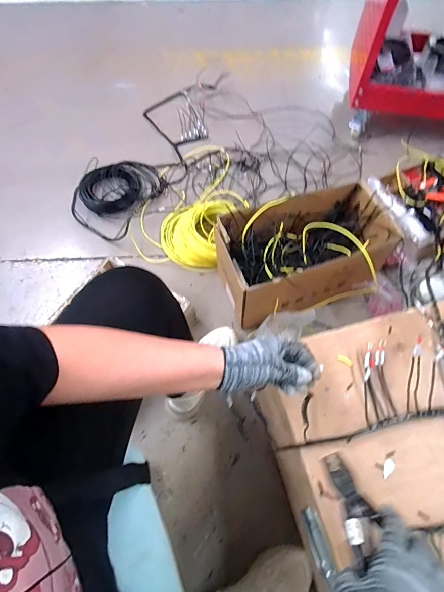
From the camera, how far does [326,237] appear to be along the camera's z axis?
0.87m

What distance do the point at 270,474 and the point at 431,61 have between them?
1.42 meters

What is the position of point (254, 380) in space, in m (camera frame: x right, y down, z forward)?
(0.041, 0.105, 0.418)

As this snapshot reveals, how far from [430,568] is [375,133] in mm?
1266

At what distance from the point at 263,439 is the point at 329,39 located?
246.8 cm

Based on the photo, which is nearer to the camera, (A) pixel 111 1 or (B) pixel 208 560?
(B) pixel 208 560

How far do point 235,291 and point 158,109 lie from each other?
91.1 centimetres

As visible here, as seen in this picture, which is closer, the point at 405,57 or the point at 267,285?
the point at 267,285

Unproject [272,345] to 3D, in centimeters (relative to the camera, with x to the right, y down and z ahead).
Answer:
(6.8, 6.6, 44.5)

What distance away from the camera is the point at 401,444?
20.20 inches

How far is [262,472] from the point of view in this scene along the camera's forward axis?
78.1cm

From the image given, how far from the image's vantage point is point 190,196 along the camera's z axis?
1074 millimetres

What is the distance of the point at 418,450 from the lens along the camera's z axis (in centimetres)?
51.0

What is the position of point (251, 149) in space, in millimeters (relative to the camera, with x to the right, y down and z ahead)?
(107, -527, 1177)

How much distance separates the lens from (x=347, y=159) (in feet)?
3.83

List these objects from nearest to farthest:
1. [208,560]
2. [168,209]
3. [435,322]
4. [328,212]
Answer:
[435,322]
[208,560]
[328,212]
[168,209]

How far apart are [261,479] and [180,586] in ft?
1.04

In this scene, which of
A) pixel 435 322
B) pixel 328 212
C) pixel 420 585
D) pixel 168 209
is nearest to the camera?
pixel 420 585

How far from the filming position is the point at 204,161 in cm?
113.7

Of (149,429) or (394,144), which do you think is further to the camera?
(394,144)

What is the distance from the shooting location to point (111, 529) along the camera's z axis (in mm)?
478

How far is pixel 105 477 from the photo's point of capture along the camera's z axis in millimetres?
435

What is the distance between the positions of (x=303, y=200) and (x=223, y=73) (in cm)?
82.9
